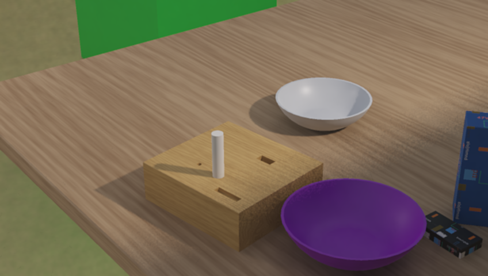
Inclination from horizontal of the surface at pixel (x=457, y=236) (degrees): 0
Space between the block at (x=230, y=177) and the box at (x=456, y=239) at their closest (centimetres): 12.1
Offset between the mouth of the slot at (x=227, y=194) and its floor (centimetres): 0.5
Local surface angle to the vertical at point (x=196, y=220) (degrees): 0
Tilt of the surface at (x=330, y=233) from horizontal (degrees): 1
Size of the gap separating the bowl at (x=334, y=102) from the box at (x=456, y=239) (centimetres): 21.2
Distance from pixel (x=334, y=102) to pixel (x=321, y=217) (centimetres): 31.2
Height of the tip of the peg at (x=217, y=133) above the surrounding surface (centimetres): 5.6
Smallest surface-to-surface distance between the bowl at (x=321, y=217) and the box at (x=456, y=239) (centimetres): 2.0
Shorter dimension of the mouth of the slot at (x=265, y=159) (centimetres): 1.1
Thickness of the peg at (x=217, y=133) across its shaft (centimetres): 1.4
